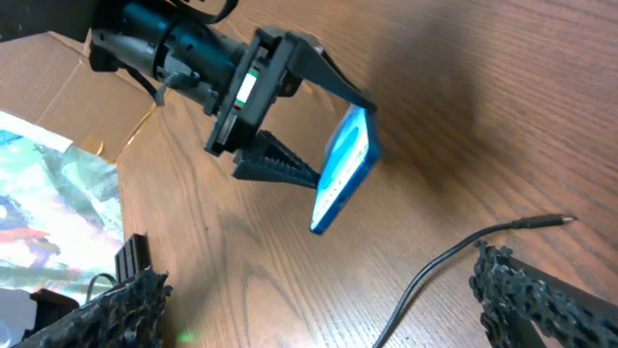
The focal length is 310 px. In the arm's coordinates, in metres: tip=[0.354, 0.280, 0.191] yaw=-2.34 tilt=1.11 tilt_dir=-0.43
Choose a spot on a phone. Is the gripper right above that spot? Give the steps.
Phone: pixel (342, 175)
Where the gripper would land: (452, 340)
Offset right in the image ≈ -0.017 m
Offset up in the image ≈ 0.081 m
Image right, in the arm's axes = (cos(yaw), sin(yaw)) = (cos(-2.34), sin(-2.34)) = (-0.696, -0.718)
Image up, in the arm's axes = (-sin(yaw), cos(yaw)) = (0.718, -0.696)
Move = offset right × image right + offset up × image up = -0.017 × (-0.696, -0.718) + 0.081 × (0.718, -0.696) = (0.070, -0.044) m
Goal = tip + move = (0.354, 0.280) + (0.070, -0.044) = (0.424, 0.236) m
Length of the move = √(0.070² + (-0.044)²) = 0.083 m
Lined up (within 0.02 m)? 0.083 ≥ 0.02, so no
